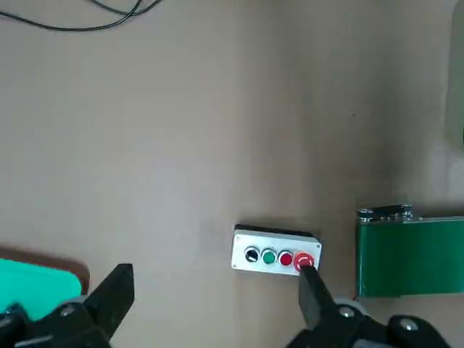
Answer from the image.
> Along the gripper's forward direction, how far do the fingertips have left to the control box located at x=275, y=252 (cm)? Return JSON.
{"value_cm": 37.2}
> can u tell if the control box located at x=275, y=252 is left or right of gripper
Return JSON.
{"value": "right"}
